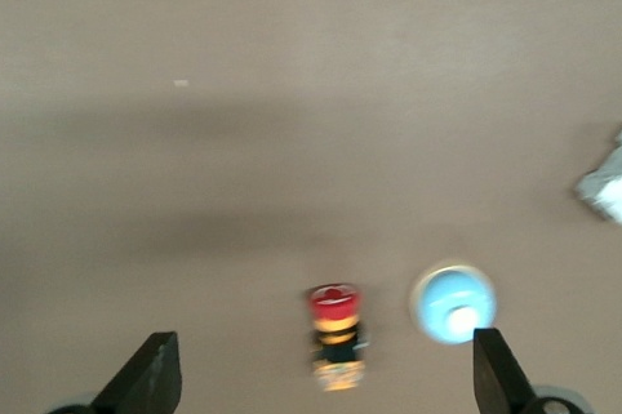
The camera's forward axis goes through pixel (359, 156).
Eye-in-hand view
Question: The red-topped button's position minus the fingertip position, in camera axes x forward, y left, z up, units of inches: what is it?
Answer: [8.8, 0.3, -3.1]

